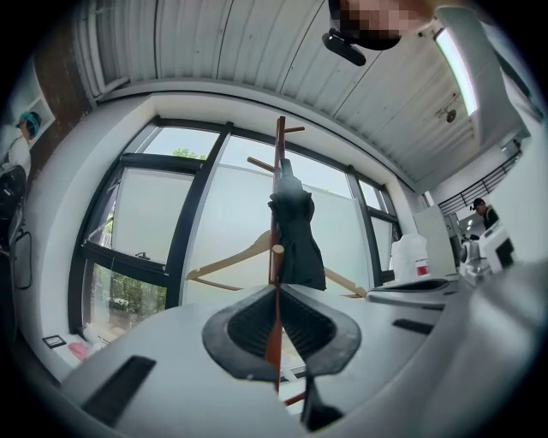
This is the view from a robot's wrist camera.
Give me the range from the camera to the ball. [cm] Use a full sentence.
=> The camera can't see the ball from here.
If I'm looking through this camera, how far away is the spot at pixel (366, 253) (cm)? Use a full sentence.
=> The spot at pixel (366, 253) sits 115 cm from the camera.
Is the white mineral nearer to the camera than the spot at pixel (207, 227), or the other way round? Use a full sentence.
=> I don't see the white mineral anywhere in the frame.
Give a pixel on the umbrella, and its distance along the optical axis in cm.
=> (295, 235), 21 cm
